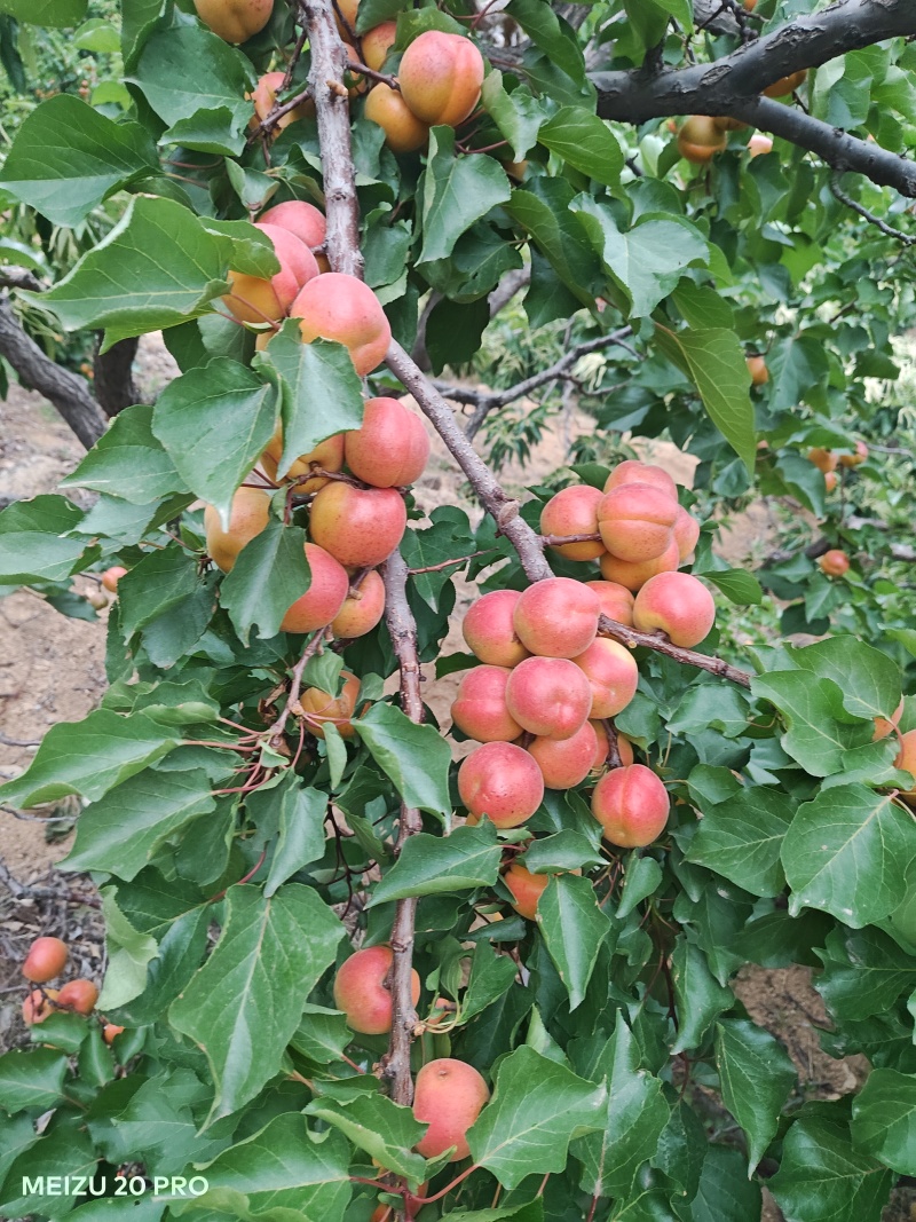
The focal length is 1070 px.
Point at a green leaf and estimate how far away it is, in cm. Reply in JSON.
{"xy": [257, 987], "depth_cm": 42.3}
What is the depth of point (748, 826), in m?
0.54
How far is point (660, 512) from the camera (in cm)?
56.0
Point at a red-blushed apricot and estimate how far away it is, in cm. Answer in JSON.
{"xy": [447, 1106], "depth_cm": 47.0}
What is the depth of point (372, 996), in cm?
49.5
